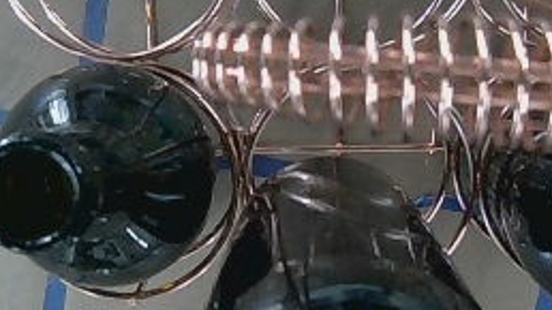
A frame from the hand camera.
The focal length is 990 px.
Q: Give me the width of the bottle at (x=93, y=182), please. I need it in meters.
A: 0.070m
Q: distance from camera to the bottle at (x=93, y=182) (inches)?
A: 8.8in
